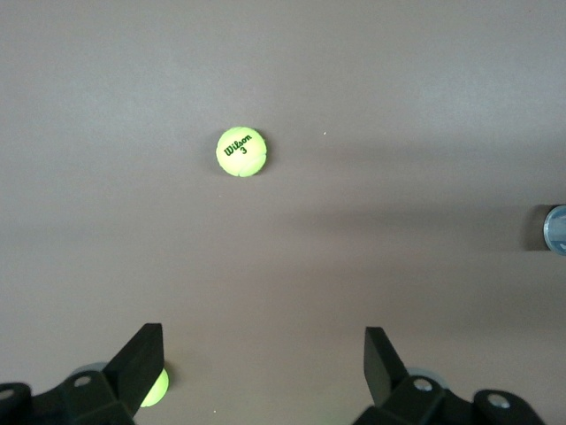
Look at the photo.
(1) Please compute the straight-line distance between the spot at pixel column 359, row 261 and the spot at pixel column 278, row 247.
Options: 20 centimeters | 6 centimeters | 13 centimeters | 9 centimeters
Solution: 13 centimeters
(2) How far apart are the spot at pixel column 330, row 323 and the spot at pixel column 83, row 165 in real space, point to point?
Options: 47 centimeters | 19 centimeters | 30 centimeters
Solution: 47 centimeters
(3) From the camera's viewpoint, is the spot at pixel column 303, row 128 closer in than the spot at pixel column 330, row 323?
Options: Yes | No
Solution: Yes
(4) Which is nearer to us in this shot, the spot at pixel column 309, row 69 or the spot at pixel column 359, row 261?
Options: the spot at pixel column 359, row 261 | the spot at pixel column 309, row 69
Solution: the spot at pixel column 309, row 69
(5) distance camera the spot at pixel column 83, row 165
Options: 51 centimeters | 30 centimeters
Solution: 51 centimeters
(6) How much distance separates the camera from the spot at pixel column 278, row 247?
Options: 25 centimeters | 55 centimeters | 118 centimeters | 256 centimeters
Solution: 55 centimeters
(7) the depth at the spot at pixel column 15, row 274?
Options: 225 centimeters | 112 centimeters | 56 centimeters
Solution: 56 centimeters
